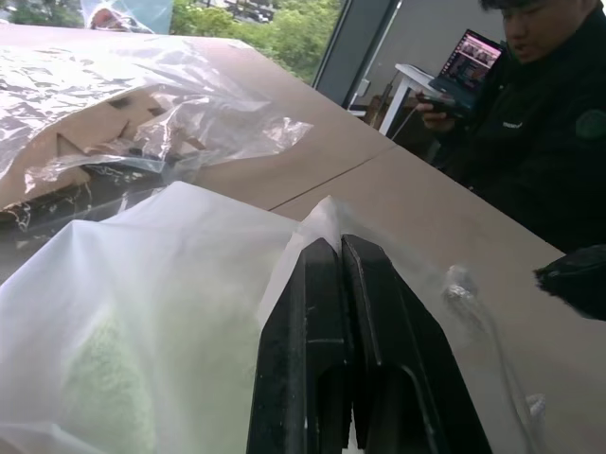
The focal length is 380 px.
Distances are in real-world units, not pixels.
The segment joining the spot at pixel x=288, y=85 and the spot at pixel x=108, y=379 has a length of 57.8 cm.
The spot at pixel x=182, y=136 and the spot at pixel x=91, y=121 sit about 7.3 cm from each other.
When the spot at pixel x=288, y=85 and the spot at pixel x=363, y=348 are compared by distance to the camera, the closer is the spot at pixel x=363, y=348.
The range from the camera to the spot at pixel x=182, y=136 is 32.8 cm.
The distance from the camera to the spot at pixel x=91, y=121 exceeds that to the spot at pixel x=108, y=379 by 11.5 cm.
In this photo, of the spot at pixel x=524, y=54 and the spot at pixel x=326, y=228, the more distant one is the spot at pixel x=524, y=54.
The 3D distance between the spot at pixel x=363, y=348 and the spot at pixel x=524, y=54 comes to 101.1 cm.
